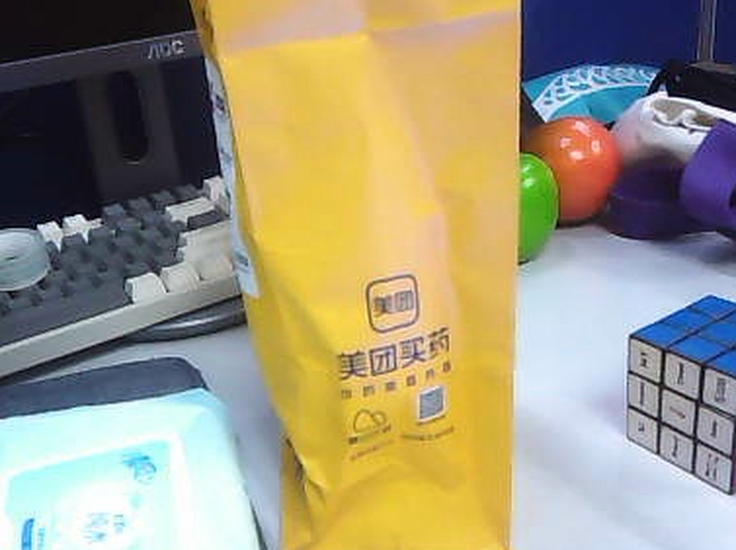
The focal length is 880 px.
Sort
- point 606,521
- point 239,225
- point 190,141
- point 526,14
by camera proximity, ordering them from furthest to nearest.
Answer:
1. point 526,14
2. point 190,141
3. point 606,521
4. point 239,225

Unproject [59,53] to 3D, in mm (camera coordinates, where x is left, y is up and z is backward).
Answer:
(181, 130, -516)

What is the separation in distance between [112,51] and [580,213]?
0.35 m

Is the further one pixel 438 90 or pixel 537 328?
pixel 537 328

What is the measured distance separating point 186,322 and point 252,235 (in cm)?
27.4

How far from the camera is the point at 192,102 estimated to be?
2.250ft

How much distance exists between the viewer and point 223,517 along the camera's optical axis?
29.2 centimetres

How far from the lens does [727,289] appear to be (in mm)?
560

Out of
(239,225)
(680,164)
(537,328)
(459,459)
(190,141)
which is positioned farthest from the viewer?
(190,141)

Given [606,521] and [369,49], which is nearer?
[369,49]

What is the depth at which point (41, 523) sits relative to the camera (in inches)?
11.52

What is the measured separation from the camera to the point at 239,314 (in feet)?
1.87

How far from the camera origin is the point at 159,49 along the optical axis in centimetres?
55.0

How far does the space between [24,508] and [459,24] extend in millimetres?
217

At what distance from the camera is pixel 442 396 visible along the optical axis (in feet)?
1.06

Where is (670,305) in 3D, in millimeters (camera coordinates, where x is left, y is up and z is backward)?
(-183, -19, -546)

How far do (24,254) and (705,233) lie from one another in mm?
469

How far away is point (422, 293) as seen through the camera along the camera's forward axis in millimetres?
307

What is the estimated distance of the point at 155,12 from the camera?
0.54 m

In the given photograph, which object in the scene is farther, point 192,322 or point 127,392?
point 192,322

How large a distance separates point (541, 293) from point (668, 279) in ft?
0.27

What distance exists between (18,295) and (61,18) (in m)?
0.17

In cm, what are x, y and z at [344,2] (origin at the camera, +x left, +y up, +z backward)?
(0.7, 8.3, -27.4)
